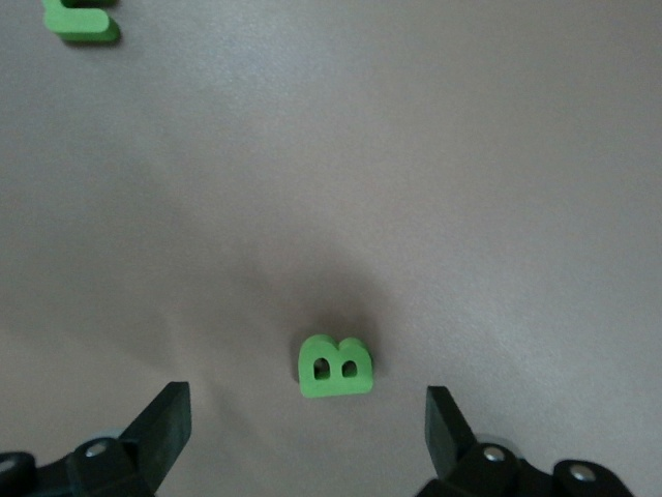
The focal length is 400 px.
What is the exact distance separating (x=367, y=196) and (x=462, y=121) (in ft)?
0.166

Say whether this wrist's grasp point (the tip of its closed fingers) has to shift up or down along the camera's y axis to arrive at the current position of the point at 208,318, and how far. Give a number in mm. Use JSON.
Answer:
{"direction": "up", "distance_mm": 34}

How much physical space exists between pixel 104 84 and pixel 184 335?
0.353 ft

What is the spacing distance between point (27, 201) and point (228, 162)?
0.084 meters

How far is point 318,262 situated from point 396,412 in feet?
0.256

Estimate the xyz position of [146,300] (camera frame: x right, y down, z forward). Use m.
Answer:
(-0.080, 0.020, 0.170)

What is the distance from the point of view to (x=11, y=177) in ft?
0.529

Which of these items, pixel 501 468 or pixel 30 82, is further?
pixel 30 82

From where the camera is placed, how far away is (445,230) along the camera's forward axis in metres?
0.173

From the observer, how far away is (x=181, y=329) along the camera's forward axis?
172mm

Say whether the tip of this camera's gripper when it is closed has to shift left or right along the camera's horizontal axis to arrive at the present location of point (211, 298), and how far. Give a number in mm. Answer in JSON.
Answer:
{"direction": "left", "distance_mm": 42}

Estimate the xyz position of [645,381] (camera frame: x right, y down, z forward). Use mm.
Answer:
(146, 60, 186)

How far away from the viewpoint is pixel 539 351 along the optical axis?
182mm

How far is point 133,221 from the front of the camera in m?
0.166

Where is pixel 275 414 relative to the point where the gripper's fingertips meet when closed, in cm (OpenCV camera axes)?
(-1.6, 1.0, 1.5)

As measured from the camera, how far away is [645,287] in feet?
0.591

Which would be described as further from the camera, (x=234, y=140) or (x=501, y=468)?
(x=234, y=140)

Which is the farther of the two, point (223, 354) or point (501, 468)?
point (223, 354)

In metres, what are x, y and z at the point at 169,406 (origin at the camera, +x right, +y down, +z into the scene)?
(-0.055, 0.052, 0.134)

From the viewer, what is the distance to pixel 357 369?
0.562 feet

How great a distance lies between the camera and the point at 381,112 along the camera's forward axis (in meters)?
0.165

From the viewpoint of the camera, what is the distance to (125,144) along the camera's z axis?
0.532ft

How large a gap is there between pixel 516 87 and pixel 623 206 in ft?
0.233

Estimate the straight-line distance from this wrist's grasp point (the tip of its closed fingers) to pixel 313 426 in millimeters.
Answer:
23
